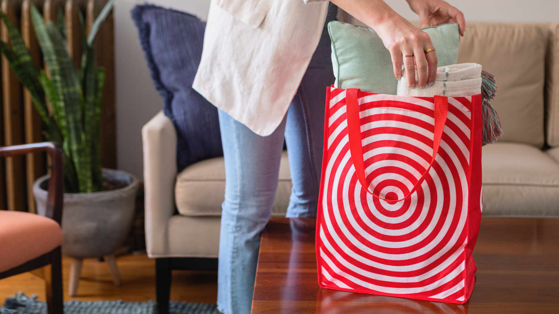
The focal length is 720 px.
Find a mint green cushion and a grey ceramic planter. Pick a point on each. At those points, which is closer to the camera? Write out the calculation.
Mint green cushion: pixel (375, 57), depth ≈ 134.6 cm
Grey ceramic planter: pixel (93, 215), depth ≈ 243.5 cm
Depths: 134.6 < 243.5
Answer: mint green cushion
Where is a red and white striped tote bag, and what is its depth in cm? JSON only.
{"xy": [400, 194], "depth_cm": 132.2}
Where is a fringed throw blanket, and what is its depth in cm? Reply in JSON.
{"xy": [462, 87], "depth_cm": 128.7}
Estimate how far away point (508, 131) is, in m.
2.81
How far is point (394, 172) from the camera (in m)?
1.31
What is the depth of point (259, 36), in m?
1.56
